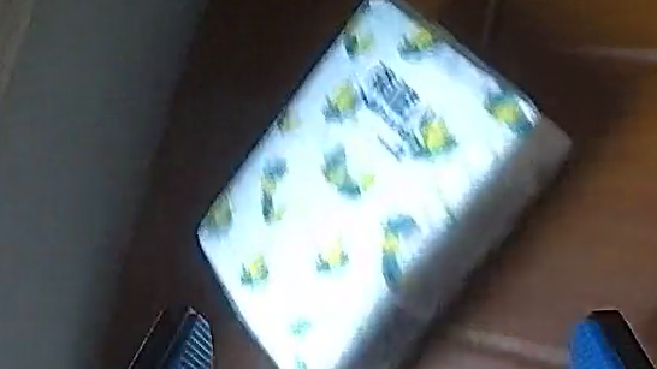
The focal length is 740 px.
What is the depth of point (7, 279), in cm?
18.1
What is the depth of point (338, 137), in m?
0.15
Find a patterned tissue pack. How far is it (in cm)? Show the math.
Pixel: (407, 155)
Endpoints: (258, 341), (479, 62)
Size in the image = √((479 − 258)² + (341 − 62)²) = 356 px
Physical size ≈ 7.3 cm
Depth = focal length × physical size ÷ size in the image = 740 × 7.3 ÷ 356 = 15.2 cm
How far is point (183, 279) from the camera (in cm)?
20.4
